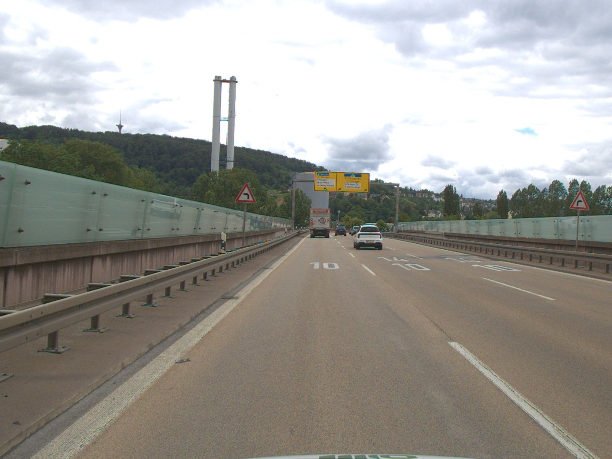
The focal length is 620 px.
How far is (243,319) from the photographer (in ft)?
34.2

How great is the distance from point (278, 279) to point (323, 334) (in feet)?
31.8

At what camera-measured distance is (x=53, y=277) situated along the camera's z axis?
928 cm

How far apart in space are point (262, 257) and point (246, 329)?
63.5 feet

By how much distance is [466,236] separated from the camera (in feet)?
155

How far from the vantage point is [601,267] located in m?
24.0

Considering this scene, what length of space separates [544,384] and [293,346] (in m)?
3.26

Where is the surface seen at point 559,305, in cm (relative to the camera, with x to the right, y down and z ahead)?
(532, 151, 1272)

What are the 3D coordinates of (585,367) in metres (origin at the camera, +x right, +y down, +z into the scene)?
(3.18, 1.50, 6.89)

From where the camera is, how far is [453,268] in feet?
78.6

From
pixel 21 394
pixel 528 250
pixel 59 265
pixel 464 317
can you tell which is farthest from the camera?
pixel 528 250

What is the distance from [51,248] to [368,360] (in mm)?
4746

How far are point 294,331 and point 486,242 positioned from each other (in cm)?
2934

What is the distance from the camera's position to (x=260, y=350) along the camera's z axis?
25.7 ft

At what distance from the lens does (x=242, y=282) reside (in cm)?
1672

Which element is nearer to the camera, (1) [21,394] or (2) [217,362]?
(1) [21,394]

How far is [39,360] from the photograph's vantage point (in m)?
6.63

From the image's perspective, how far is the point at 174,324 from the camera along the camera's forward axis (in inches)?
367

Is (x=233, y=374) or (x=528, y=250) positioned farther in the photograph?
(x=528, y=250)

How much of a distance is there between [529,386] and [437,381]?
2.96ft

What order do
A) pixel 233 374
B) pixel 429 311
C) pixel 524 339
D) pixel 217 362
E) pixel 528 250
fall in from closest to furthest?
pixel 233 374
pixel 217 362
pixel 524 339
pixel 429 311
pixel 528 250

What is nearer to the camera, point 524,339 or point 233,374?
point 233,374

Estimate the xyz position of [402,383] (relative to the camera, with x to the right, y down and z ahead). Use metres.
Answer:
(0.97, 1.48, 6.17)
